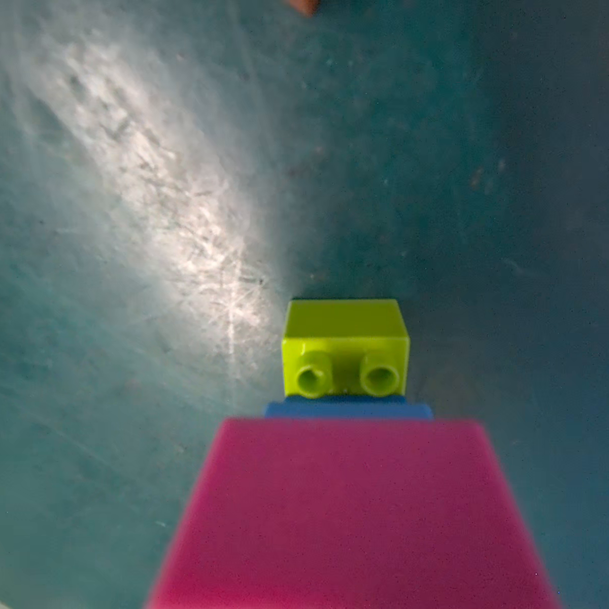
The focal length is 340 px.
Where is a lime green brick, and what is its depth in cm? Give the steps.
Position in the image: (346, 339)
Endpoints: (281, 349), (409, 348)
Size in the image = sqrt((409 - 281)^2 + (349 - 348)^2) = 128 px
True size: about 3.1 cm
Depth = focal length * true size / size in the image = 340 * 3.1 / 128 = 8.2 cm
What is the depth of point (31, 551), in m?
0.141
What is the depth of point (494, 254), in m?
0.097
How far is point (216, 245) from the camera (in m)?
0.092
